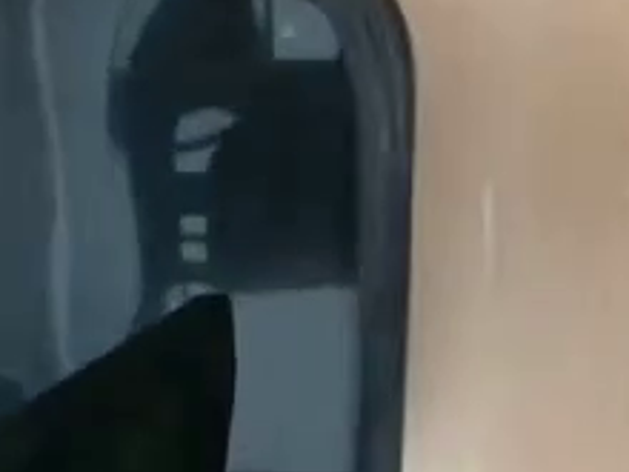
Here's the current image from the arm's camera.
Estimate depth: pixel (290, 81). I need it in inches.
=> about 7.2in
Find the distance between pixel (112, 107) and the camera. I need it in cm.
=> about 19.0cm
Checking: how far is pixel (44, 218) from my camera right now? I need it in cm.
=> about 19.8cm
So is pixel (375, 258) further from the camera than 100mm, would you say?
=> yes
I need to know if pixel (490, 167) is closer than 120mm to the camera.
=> no
